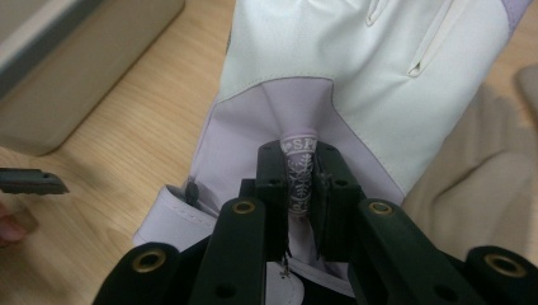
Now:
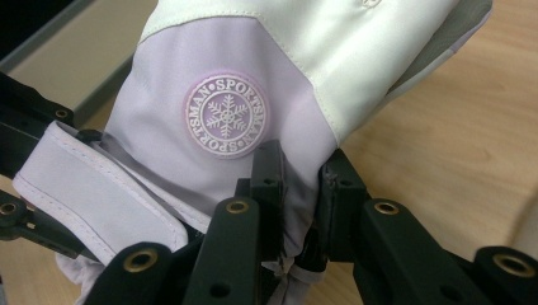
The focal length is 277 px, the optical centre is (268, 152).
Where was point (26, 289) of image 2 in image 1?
out of view
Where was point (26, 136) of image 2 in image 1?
moved
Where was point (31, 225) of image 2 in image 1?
moved
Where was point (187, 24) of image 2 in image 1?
moved
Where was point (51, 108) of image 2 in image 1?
moved
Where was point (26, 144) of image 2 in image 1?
moved
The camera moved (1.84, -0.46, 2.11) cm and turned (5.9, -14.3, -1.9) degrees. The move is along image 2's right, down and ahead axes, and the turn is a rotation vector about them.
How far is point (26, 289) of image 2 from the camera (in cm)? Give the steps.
Match in image 1: out of view, so can't triangulate
Estimated depth ≈ 25.1 cm
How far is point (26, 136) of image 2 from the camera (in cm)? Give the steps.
Match in image 1: it moved, so can't triangulate
Estimated depth ≈ 11.5 cm
